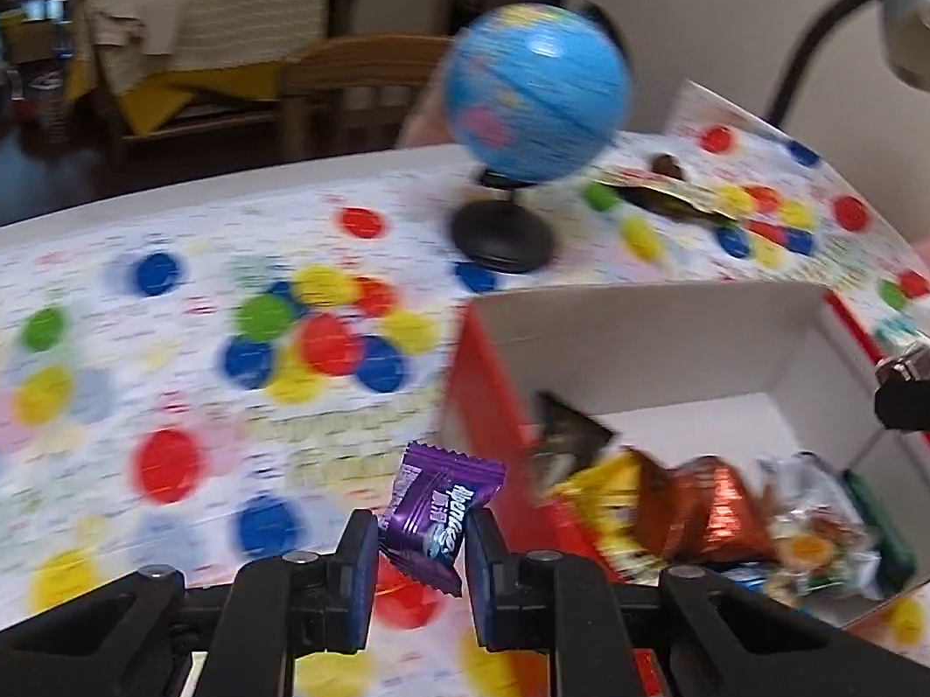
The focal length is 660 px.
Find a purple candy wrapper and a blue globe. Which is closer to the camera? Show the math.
Purple candy wrapper: pixel (438, 487), depth ≈ 16.2 cm
Blue globe: pixel (536, 92), depth ≈ 40.5 cm
Comparison: 16.2 < 40.5
Answer: purple candy wrapper
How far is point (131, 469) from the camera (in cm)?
35.2
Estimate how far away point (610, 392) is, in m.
0.41
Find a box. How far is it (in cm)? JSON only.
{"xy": [740, 372], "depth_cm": 44.2}
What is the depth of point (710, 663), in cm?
6.8
